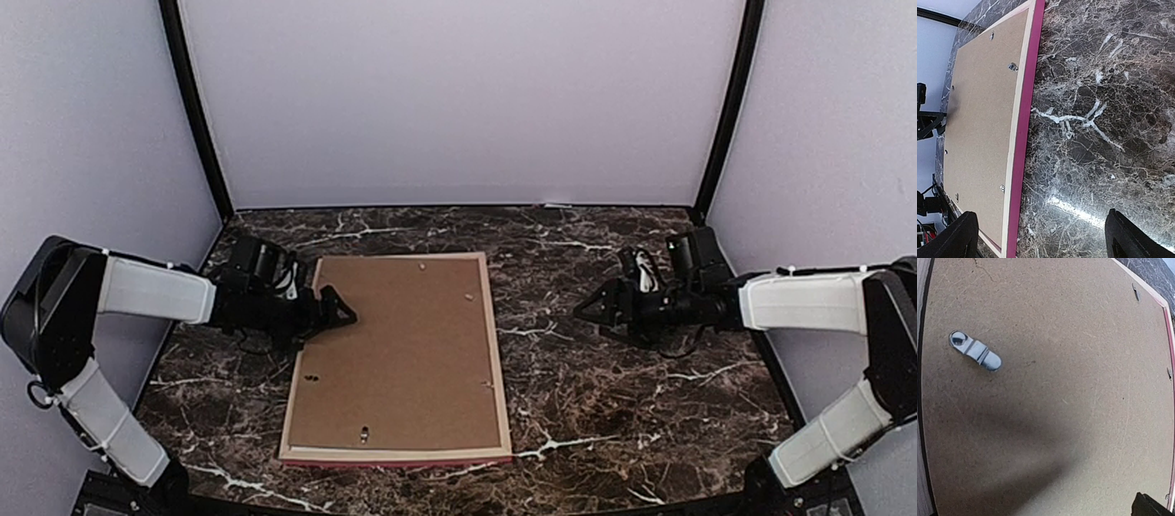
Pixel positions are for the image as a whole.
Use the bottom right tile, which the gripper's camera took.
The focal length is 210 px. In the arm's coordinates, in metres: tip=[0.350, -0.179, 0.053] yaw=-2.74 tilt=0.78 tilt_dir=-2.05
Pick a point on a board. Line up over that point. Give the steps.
Board: pixel (1050, 407)
Going straight down, the gripper lands at: (1028, 498)
Error right in the image ≈ 0.016 m
Error up in the image ≈ 0.052 m
Image right, in the arm's axes = (cos(yaw), sin(yaw)) = (cos(-2.74), sin(-2.74)) = (-0.920, -0.391)
Image up, in the arm's axes = (-sin(yaw), cos(yaw)) = (0.391, -0.920)
Move = error right · image right + error up · image up = 0.016 · (-0.920, -0.391) + 0.052 · (0.391, -0.920) = (0.006, -0.054) m
Goal = tip + move = (0.350, -0.179) + (0.006, -0.054) = (0.356, -0.233) m
Length of the move = √(0.006² + (-0.054)²) = 0.054 m
Already lined up (within 0.02 m)? 0.054 ≥ 0.02, so no
